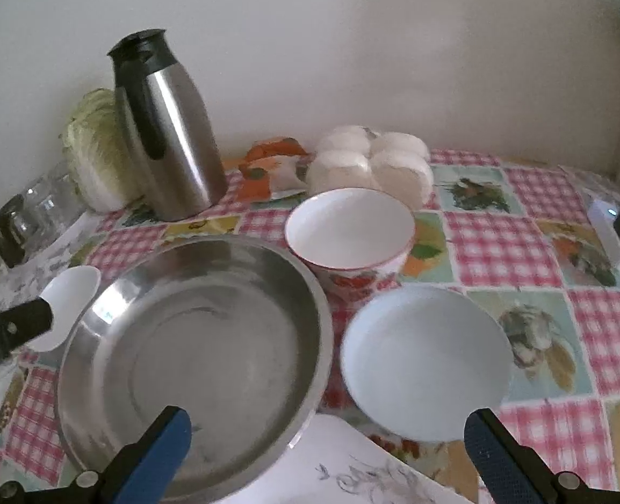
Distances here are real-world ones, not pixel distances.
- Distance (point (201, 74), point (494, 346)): 56.9 cm.
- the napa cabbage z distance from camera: 40.5 cm.
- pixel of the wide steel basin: (196, 358)
